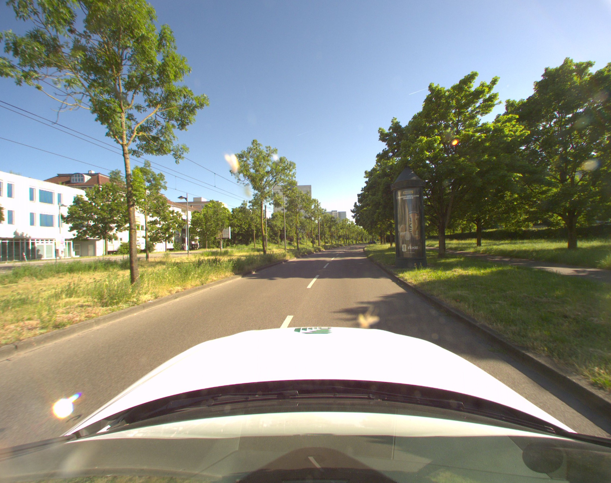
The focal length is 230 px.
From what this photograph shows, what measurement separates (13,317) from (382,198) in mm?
14763

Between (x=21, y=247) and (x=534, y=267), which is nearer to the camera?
(x=534, y=267)

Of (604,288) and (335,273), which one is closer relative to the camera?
(604,288)

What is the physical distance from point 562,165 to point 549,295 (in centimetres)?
1963

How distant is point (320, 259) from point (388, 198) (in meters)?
7.51

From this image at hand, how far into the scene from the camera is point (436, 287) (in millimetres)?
6295

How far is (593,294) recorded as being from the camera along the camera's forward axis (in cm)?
456

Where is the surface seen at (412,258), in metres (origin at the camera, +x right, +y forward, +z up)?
(5.08, 11.26, -0.89)

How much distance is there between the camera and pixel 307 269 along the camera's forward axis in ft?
42.0

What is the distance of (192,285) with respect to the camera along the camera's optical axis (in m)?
7.25

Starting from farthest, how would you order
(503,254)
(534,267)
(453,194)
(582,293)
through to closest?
(503,254) → (453,194) → (534,267) → (582,293)

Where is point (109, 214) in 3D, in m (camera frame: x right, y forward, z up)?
(-25.60, 29.28, 3.26)

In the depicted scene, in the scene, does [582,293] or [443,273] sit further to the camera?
[443,273]

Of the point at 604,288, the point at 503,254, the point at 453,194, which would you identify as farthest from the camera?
the point at 503,254

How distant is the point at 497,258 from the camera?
44.7ft

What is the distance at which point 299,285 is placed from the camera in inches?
321

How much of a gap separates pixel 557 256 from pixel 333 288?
12165 millimetres

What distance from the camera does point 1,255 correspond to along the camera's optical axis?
2797cm

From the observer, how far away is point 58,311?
4.24 m

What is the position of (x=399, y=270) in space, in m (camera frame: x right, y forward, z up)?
(3.97, 10.15, -1.33)

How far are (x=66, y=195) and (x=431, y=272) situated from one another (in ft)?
165

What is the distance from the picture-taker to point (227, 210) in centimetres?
6976

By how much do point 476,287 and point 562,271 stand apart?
17.6 feet
